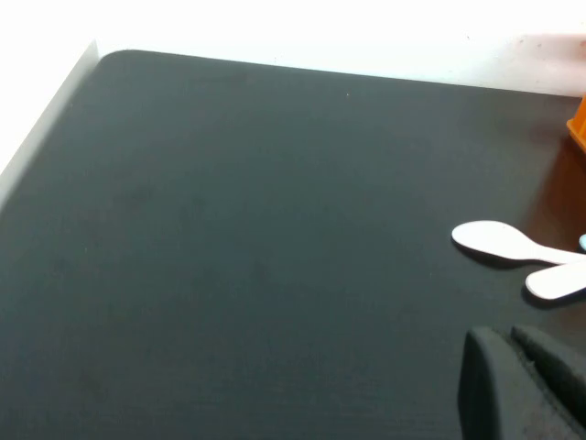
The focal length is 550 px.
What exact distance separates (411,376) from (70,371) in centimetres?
18.0

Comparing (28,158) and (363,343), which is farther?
(28,158)

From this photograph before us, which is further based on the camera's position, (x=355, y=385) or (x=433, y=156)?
(x=433, y=156)

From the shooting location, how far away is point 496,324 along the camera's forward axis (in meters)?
0.33

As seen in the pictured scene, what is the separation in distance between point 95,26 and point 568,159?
45.8cm

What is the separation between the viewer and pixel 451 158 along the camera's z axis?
46.1 centimetres

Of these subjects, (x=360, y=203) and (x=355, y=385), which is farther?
(x=360, y=203)

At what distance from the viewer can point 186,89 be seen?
512mm

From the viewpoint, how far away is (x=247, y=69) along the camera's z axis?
1.806 ft

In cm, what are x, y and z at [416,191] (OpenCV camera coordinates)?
(9.7, -2.8, 42.3)

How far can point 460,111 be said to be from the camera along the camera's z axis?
52.5cm

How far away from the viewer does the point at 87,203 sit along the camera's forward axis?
15.25 inches

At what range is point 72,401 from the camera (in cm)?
27.6

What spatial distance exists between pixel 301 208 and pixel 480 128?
209 millimetres

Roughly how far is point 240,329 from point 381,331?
81mm

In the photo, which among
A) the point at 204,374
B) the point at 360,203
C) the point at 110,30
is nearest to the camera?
the point at 204,374

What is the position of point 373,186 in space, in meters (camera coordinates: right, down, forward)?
(0.064, -0.031, 0.424)

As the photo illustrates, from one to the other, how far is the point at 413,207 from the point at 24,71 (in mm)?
371

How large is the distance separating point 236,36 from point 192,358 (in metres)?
0.36

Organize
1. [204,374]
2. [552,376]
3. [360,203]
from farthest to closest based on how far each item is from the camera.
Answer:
1. [360,203]
2. [204,374]
3. [552,376]

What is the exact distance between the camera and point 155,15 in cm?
53.9

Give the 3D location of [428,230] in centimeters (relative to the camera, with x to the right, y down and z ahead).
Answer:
(9.7, 0.2, 38.9)

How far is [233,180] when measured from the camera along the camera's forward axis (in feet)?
1.37
